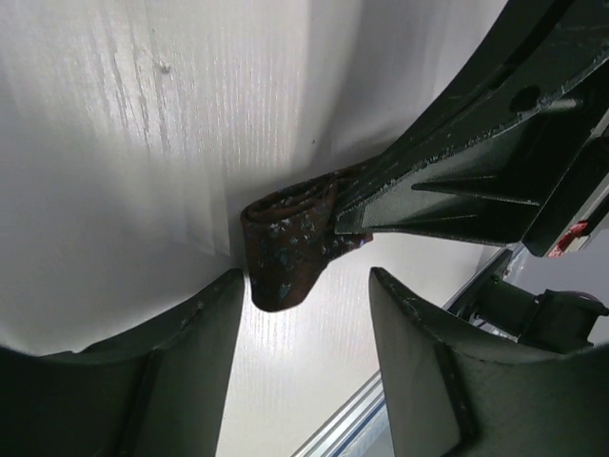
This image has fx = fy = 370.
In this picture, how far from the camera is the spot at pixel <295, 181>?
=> 158 millimeters
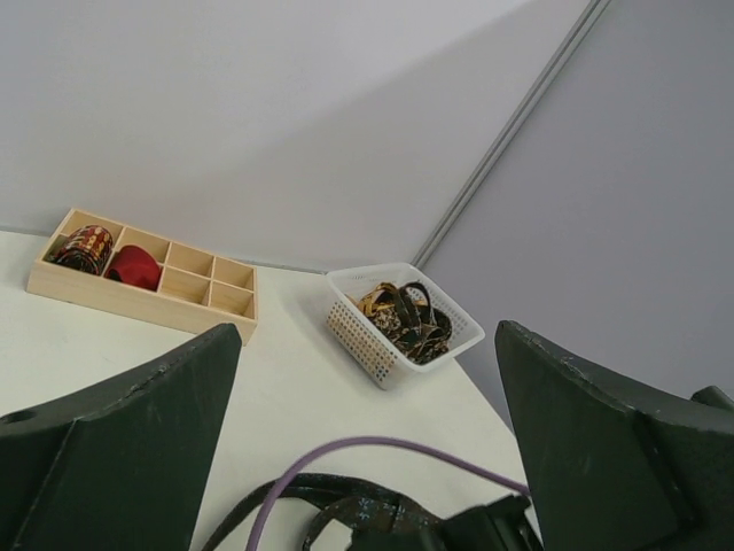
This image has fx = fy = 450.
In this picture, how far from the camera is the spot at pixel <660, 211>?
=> 838 millimeters
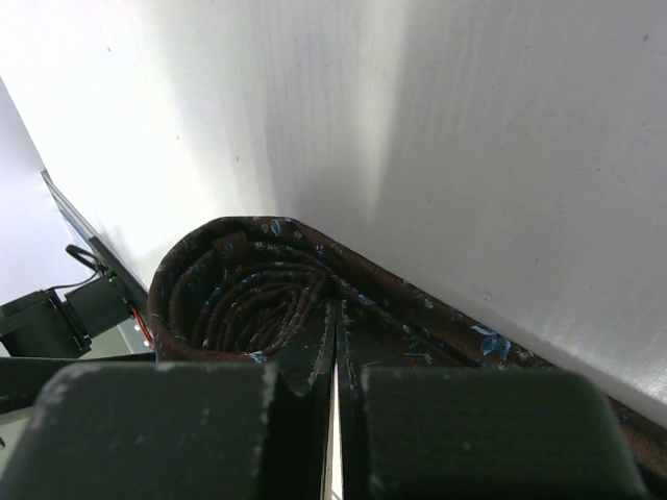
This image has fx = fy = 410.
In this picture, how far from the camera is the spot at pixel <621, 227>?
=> 85 millimeters
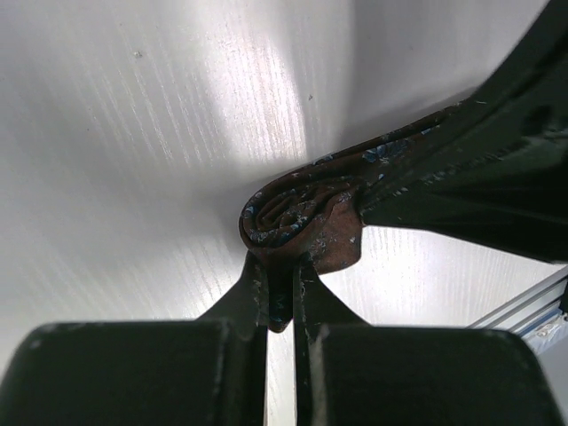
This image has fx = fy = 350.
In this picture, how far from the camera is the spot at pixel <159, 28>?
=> 106 millimeters
